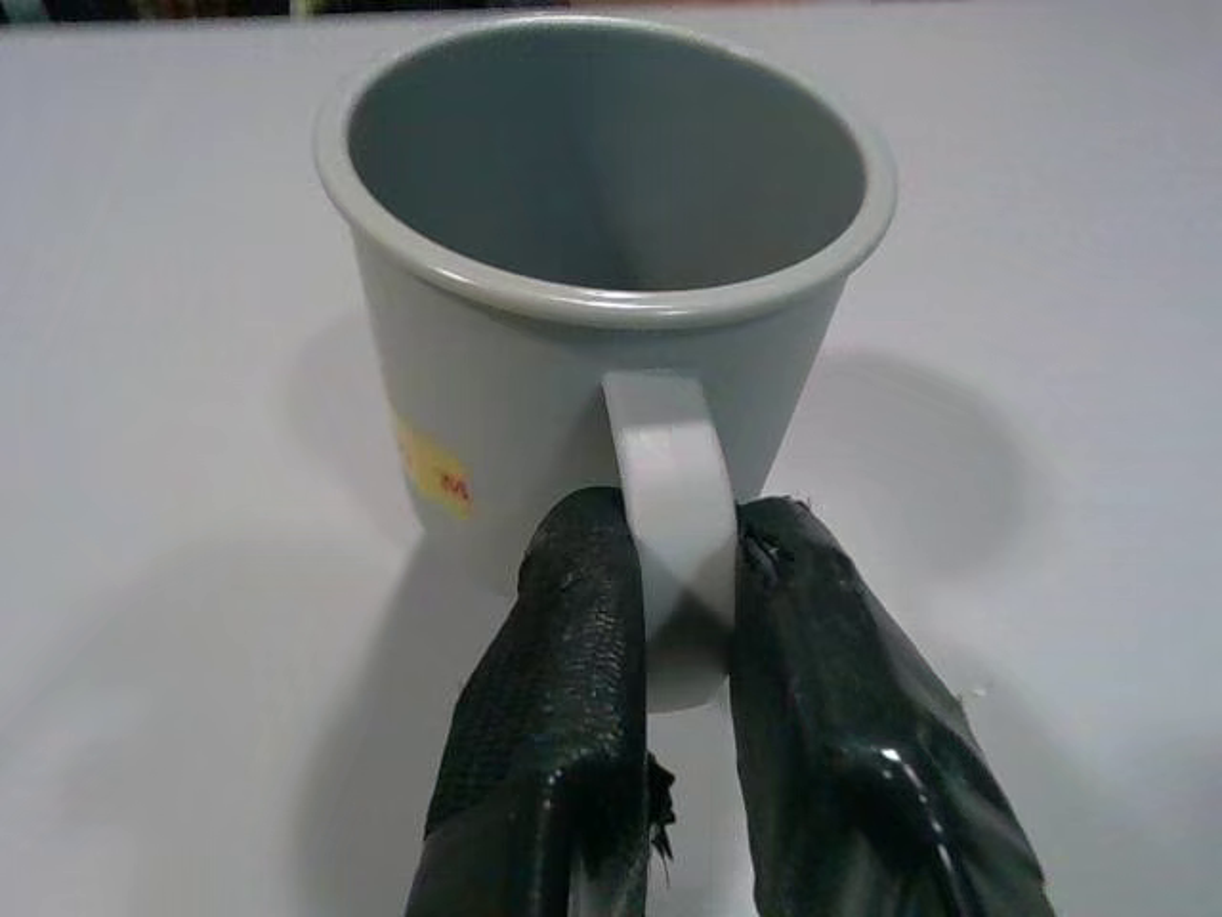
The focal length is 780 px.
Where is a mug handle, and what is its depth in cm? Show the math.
Location: (661, 480)
Opposite edges: (659, 374), (705, 701)
Size in the image = √((705 − 659)² + (701 − 374)²) = 330 px
True size ≈ 3.8 cm
Distance = focal length × true size ÷ size in the image = 780 × 3.8 ÷ 330 = 9.0 cm
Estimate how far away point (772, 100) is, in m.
0.132
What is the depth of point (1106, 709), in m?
0.179
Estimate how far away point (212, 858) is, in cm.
14.9
